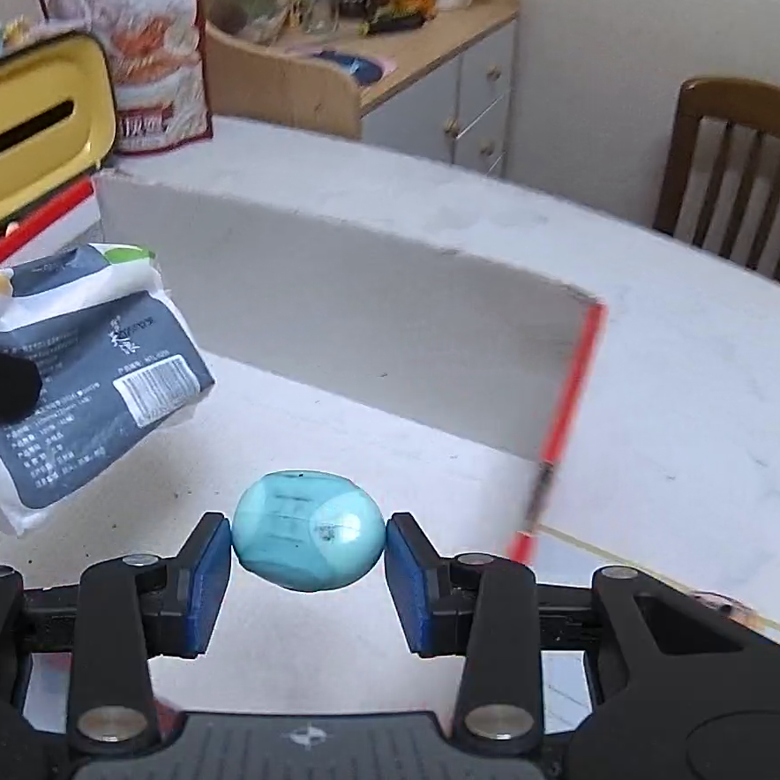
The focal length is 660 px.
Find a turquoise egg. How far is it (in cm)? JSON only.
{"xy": [305, 529], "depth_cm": 13.7}
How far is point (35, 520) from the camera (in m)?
0.19
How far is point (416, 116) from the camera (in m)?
0.73
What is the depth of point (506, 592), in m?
0.09
